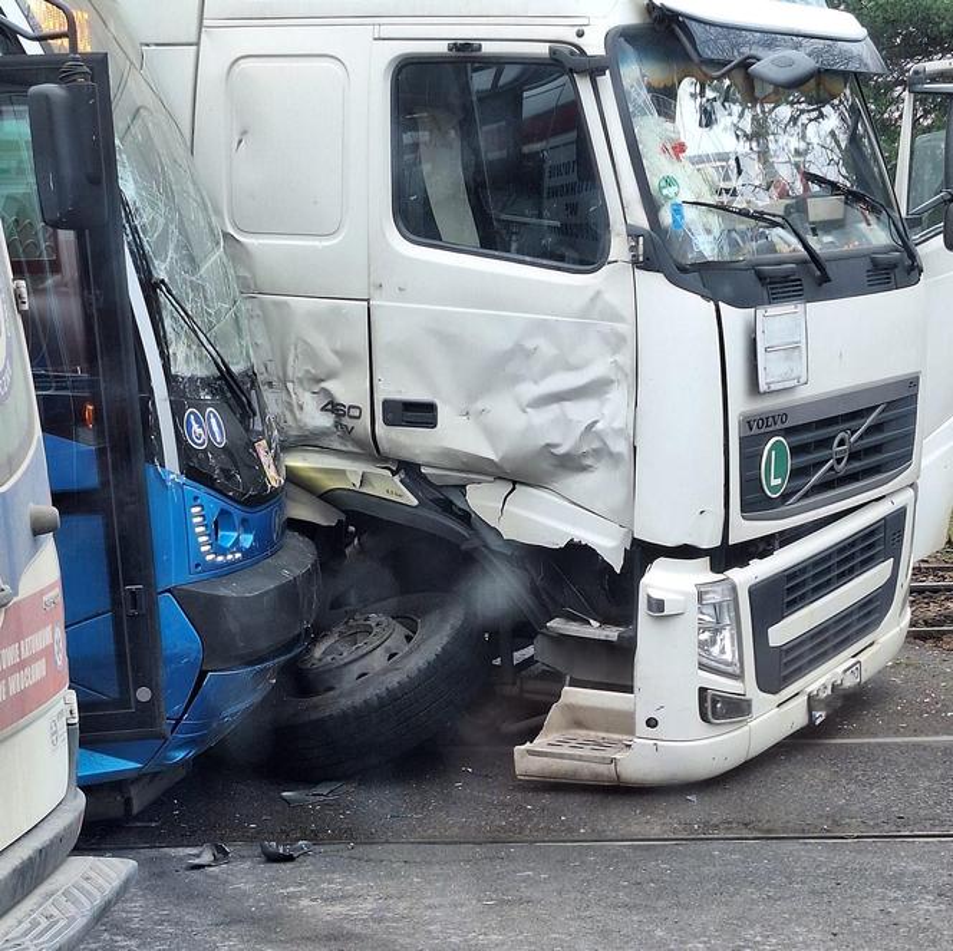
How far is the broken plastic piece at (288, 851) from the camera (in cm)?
530.5
